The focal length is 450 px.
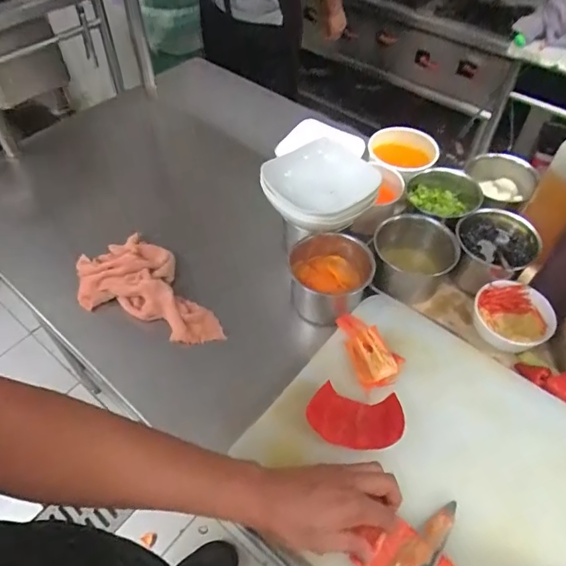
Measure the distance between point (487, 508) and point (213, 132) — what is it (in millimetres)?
948

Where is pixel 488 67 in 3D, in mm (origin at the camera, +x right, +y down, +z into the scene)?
(816, -855, 1795)

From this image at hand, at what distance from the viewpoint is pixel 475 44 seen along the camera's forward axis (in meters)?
1.70

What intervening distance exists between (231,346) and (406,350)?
246 millimetres

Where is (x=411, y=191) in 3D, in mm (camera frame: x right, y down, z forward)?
(215, -153, 755)

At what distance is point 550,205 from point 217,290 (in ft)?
1.72

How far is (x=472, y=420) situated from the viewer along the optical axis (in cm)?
55.9

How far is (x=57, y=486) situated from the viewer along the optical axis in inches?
14.19

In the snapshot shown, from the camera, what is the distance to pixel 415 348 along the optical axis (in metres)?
0.60

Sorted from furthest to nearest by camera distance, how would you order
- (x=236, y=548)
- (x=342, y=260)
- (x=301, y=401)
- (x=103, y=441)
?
(x=236, y=548)
(x=342, y=260)
(x=301, y=401)
(x=103, y=441)

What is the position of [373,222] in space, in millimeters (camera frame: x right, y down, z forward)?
(149, -100, 743)

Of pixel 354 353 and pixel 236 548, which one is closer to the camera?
pixel 354 353

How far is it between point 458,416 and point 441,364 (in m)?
0.07

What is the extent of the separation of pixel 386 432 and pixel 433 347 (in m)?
0.15

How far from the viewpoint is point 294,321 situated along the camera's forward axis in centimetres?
68.2

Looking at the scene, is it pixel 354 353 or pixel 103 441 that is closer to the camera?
pixel 103 441

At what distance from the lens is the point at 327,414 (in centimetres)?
53.9

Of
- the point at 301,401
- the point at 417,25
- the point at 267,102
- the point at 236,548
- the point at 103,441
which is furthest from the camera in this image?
the point at 417,25

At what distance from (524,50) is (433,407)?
1085 mm

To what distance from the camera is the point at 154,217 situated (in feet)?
4.27

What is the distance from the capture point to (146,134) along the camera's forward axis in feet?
3.54

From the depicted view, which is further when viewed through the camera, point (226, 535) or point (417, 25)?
point (417, 25)

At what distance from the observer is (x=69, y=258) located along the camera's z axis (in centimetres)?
115.0
